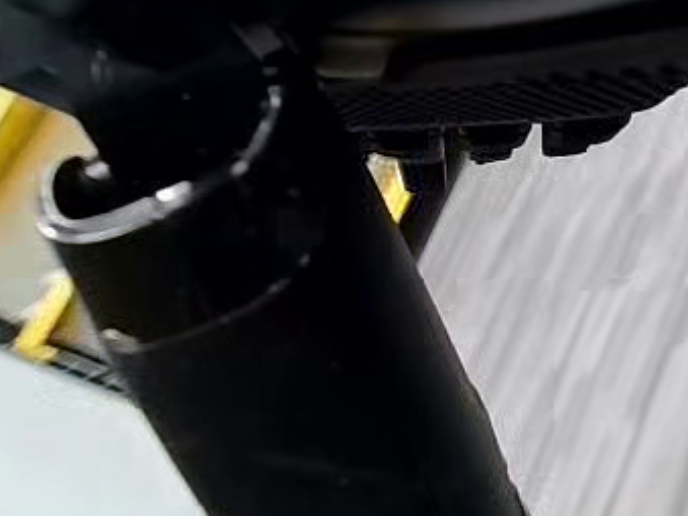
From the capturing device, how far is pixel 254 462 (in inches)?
2.79

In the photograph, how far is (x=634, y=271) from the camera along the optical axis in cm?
98.2

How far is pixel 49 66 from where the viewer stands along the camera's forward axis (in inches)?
2.42

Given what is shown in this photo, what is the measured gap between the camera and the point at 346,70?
6.3 cm

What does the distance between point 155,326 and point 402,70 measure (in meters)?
0.036

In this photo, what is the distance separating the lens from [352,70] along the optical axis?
0.063 meters

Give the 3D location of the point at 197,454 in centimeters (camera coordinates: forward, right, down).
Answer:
(7.1, -1.6, 2.2)

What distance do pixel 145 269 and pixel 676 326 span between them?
94.7 centimetres

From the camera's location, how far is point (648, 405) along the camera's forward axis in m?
0.840

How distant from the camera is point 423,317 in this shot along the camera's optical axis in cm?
7.6

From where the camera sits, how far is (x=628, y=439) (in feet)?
2.779

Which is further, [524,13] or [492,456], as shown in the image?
[492,456]

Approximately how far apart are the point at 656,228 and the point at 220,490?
105.3 centimetres

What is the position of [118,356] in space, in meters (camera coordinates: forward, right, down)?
(0.070, -0.024, 0.011)

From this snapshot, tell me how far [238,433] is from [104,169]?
3.1 centimetres

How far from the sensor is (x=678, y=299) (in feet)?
2.854

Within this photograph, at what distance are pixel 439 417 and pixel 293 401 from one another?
0.018 metres

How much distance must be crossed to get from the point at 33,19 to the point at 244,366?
0.124ft

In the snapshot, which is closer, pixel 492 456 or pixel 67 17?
pixel 67 17

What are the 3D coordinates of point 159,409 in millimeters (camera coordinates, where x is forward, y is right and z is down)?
(71, -20, 17)
